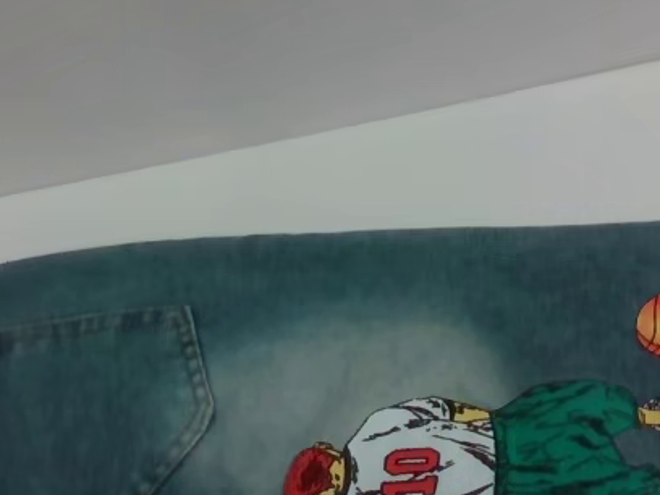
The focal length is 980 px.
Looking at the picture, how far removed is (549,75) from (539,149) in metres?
0.043

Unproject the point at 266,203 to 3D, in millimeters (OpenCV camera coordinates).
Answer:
(-32, -22, 489)

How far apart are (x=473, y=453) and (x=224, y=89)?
22.5 cm

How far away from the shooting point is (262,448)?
0.393 metres

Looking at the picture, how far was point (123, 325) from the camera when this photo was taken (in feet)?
1.527

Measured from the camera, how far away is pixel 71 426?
43.8 centimetres

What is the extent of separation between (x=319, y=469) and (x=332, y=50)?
197mm

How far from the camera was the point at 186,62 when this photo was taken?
0.471 meters

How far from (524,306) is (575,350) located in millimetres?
30

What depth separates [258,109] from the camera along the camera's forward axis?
497 mm

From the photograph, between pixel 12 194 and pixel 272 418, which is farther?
pixel 12 194

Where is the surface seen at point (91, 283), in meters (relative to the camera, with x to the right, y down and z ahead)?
(-0.120, 0.018, 0.493)

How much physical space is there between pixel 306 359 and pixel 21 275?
0.609 feet

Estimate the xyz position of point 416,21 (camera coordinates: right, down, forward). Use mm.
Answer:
(39, -101, 444)

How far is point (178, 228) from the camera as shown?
0.500 meters

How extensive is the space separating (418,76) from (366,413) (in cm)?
17.3

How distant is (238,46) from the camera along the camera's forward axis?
1.509 ft

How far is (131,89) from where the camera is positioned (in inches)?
19.23

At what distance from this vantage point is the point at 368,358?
1.322 feet
